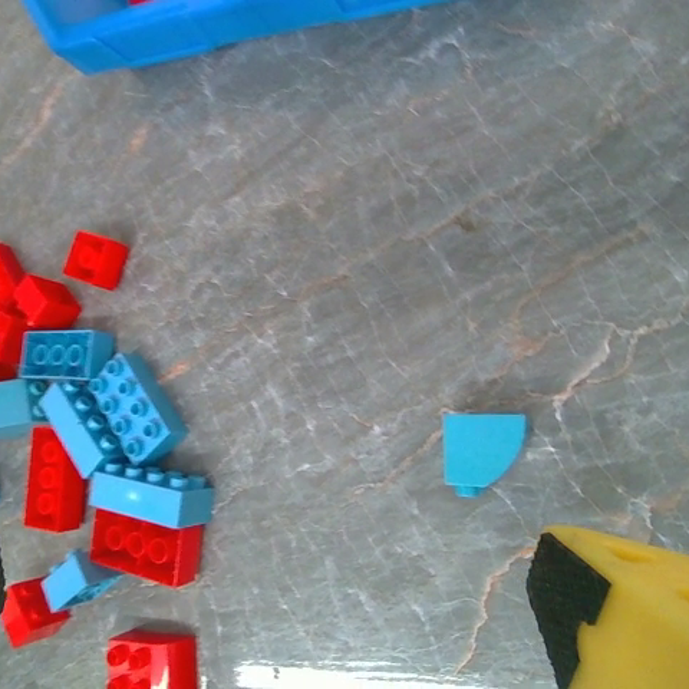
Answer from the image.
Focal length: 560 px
To align with the gripper, the light blue studded plastic brick @ <168, 498> must be shifted in the image frame to the right.
Direction to move the gripper sideways, away from the light blue six-stud lego @ <147, 424>: right.
